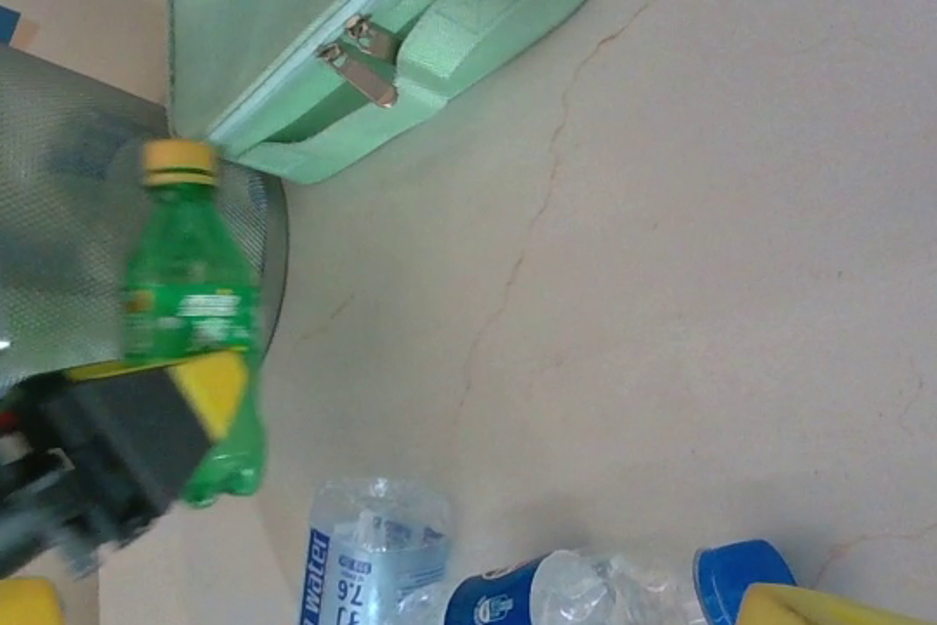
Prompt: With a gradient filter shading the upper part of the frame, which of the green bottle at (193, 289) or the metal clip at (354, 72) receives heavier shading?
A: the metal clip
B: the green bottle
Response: A: the metal clip

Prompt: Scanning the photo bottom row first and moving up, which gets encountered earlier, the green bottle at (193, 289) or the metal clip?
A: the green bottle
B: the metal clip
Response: A: the green bottle

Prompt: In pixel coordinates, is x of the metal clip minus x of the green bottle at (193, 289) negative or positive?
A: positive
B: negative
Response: A: positive

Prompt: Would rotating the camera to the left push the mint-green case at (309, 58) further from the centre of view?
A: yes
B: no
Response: B: no

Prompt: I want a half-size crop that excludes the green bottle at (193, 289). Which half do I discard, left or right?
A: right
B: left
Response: B: left

